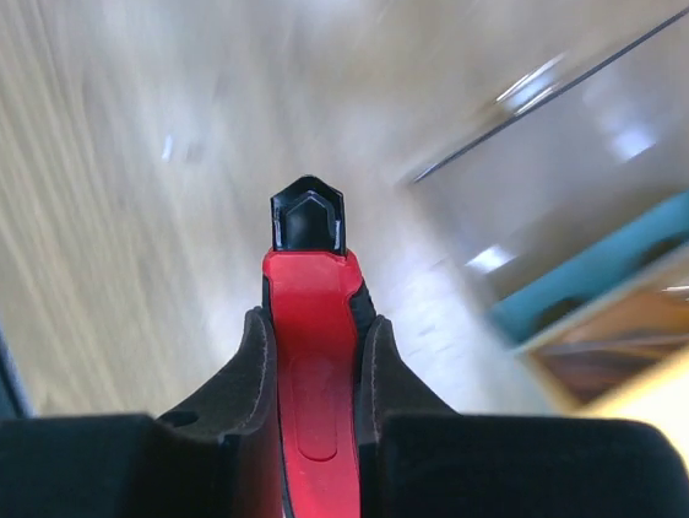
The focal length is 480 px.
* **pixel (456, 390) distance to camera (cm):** 33.7
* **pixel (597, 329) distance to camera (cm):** 23.8
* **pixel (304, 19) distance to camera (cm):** 29.6
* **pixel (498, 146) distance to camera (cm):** 30.9
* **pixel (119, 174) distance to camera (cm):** 31.2
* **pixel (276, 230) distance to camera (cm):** 13.0
